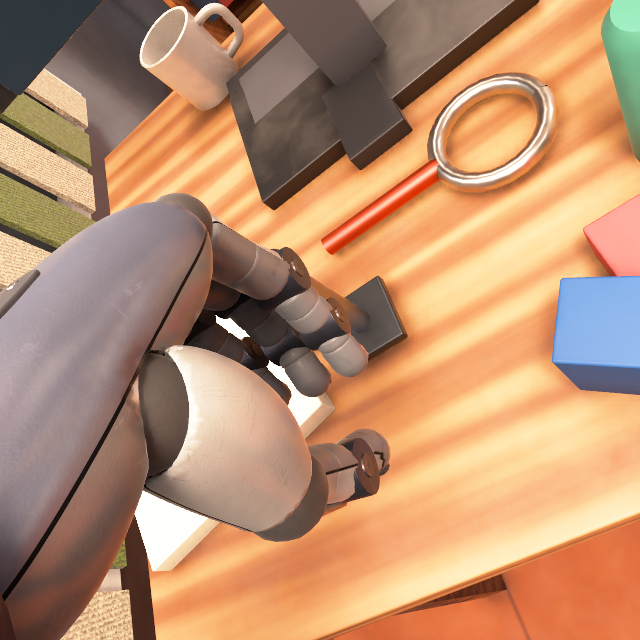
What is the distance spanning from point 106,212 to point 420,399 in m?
1.332

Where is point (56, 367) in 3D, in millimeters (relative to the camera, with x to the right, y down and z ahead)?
(-39, 7, 83)

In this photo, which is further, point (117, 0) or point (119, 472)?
point (117, 0)

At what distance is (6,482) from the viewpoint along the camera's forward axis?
7.0cm

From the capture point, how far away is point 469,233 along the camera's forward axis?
1.437 feet

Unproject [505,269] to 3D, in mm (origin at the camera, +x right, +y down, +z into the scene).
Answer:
(136, -37, 411)

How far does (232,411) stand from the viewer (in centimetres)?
10.1

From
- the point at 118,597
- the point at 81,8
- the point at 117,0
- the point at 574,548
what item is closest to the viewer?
the point at 81,8

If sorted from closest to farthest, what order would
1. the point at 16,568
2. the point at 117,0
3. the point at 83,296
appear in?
the point at 16,568, the point at 83,296, the point at 117,0

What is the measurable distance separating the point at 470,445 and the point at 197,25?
555 mm

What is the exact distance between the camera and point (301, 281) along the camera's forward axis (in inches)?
6.94

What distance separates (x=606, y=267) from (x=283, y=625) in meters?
0.344

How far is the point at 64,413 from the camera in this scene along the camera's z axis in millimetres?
79

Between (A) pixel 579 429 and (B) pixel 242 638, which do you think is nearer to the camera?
(A) pixel 579 429

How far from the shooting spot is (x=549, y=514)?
0.344 meters

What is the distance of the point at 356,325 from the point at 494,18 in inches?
11.18

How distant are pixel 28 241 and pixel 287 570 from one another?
106.9 centimetres

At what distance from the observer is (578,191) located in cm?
39.8

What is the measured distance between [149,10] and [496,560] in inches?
106.52

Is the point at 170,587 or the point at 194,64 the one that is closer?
the point at 170,587

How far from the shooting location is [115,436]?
0.275 ft

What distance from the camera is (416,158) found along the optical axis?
0.493 metres

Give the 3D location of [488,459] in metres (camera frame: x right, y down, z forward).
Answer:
(0.113, 0.094, 0.375)
